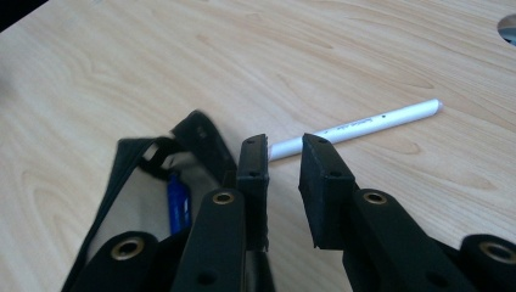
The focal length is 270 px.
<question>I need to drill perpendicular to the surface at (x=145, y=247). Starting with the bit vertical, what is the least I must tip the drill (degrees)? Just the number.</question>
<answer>42</answer>
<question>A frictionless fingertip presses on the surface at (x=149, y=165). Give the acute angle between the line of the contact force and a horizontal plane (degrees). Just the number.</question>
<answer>11</answer>
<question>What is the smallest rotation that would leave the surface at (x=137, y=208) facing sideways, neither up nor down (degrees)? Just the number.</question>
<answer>90</answer>
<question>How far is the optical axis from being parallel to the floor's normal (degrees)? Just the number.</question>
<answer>29</answer>
